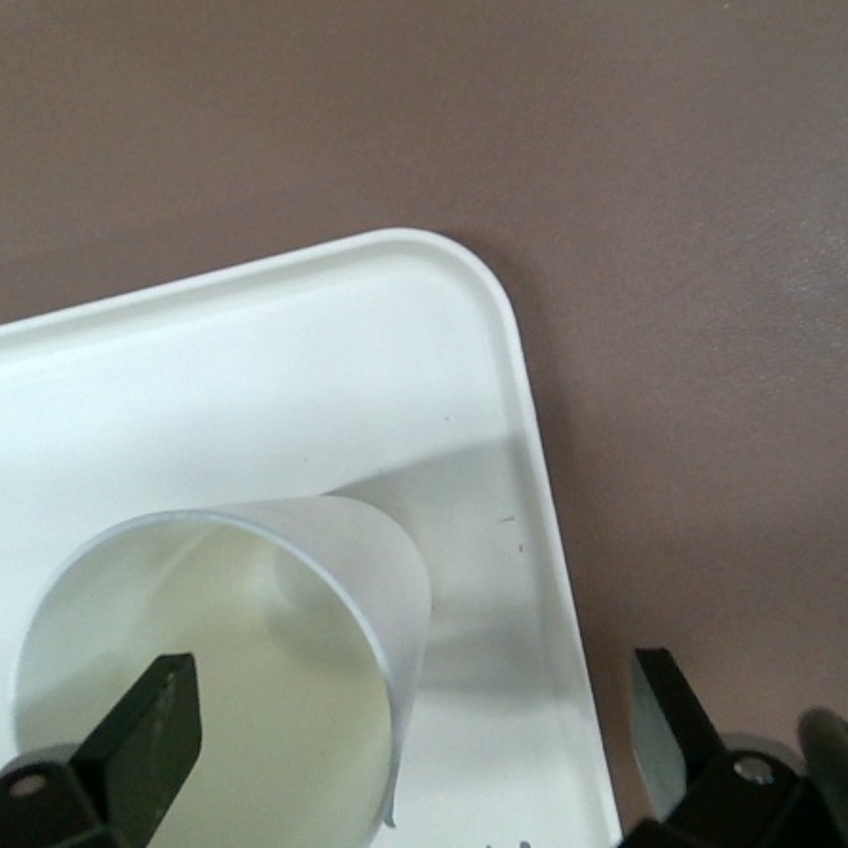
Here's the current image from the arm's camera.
how far from the tray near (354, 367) are the gripper tips right now
A) 17.4cm
B) 25.0cm
C) 12.1cm
D) 8.4cm
D)
Tell me how far the end effector's fingertips are from the cup.
A) 0.9cm
B) 1.6cm
C) 6.0cm
D) 3.1cm
C)
